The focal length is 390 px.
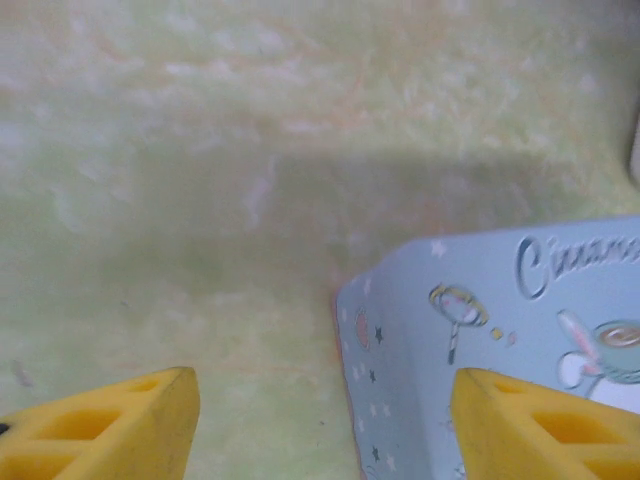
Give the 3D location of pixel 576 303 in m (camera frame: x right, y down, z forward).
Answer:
(0.097, 0.024, 0.147)

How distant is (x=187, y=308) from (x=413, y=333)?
0.339ft

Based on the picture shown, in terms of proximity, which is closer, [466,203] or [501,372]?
[501,372]

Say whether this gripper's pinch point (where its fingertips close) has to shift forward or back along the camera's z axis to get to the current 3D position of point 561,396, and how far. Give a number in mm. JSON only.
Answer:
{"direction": "back", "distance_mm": 21}

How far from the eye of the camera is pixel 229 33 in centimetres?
22.5

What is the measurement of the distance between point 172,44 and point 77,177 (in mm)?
90

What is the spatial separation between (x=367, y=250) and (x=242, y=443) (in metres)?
0.110

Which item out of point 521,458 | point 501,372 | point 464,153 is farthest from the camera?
point 464,153

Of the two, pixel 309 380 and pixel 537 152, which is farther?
pixel 537 152

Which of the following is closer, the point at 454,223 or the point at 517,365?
the point at 517,365

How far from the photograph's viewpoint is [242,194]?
20.1cm

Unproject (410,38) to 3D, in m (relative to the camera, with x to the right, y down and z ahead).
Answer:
(0.061, -0.136, 0.264)

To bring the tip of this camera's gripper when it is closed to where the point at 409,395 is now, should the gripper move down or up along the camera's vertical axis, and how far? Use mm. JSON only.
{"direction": "down", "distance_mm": 22}

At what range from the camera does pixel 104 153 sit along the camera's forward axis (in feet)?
0.612

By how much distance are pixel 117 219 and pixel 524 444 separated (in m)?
0.178

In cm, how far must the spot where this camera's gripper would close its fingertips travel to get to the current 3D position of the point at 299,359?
9.6

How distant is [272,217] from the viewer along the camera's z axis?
7.94 inches

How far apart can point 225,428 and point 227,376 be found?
0.071 ft

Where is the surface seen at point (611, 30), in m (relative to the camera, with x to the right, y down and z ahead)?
(0.249, -0.179, 0.333)

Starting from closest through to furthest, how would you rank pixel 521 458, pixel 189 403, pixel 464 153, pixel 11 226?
pixel 521 458, pixel 189 403, pixel 11 226, pixel 464 153

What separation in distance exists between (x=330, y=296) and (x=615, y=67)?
317mm

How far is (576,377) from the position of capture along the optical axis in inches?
5.45

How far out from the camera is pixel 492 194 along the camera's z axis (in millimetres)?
247

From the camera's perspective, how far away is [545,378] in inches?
5.31

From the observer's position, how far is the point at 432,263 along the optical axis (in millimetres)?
136

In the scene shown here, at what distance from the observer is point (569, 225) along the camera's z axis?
15.6 centimetres

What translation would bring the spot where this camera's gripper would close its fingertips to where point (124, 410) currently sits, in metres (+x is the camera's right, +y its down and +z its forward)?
(-0.036, 0.001, -0.025)
